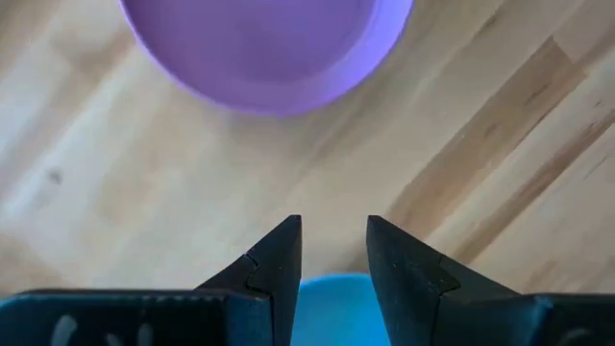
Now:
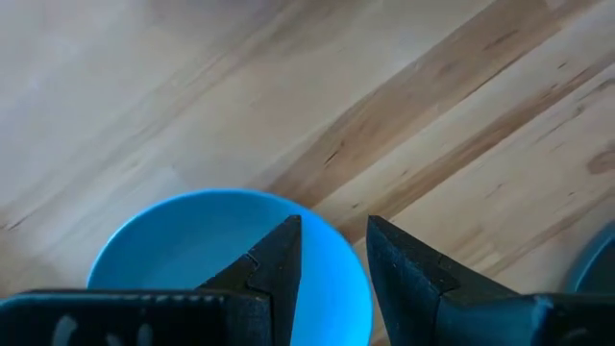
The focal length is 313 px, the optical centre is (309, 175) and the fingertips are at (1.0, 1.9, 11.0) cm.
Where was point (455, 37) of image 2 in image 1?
[492, 103]
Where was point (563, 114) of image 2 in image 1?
[607, 147]
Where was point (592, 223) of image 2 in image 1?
out of view
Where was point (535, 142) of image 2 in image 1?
[587, 176]
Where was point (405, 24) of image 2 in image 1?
[446, 101]
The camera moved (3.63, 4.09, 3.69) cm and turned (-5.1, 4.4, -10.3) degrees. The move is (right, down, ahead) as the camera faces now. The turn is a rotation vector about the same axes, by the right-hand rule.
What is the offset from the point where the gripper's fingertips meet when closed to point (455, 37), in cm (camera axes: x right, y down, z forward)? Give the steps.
In image 1: (492, 103)
Lens distortion: small
Corrected for the turn = (492, 103) rotated by (5.1, -4.4, 10.3) degrees = (476, 108)
Disparity in y = 108 - 37 = 71 px
Pixels from centre = 108 - 175 = -67 px
Depth = (focal length * move down - pixels from centre * move ahead) / disparity = (313 * 4.09 - (-67) * 3.69) / 71 = (1280.17 - (-247.23)) / 71 = 1527.4 / 71 = 21.5 cm
Right of the camera: about 10.2 cm
Down from the camera: about -9.6 cm
Offset = (right, down, depth) - fingertips = (10.2, -9.6, 21.5) - (1.0, 1.9, 11.0) = (9.2, -11.5, 10.5) cm
Is that point where the fingertips would close? no
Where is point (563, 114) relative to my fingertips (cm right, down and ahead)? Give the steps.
In image 1: (607, 147)
Lens distortion: small
Corrected for the turn = (607, 147) rotated by (5.1, -4.4, 10.3) degrees = (568, 170)
Disparity in y = 170 - 114 = 56 px
Pixels from centre = 170 - 175 = -5 px
Depth = (focal length * move down - pixels from centre * move ahead) / disparity = (313 * 4.09 - (-5) * 3.69) / 56 = (1280.17 - (-18.45)) / 56 = 1298.62 / 56 = 23.2 cm
Right of the camera: about 19.2 cm
Down from the camera: about -4.6 cm
Offset = (right, down, depth) - fingertips = (19.2, -4.6, 23.2) - (1.0, 1.9, 11.0) = (18.2, -6.5, 12.2) cm
Is that point where the fingertips would close? no
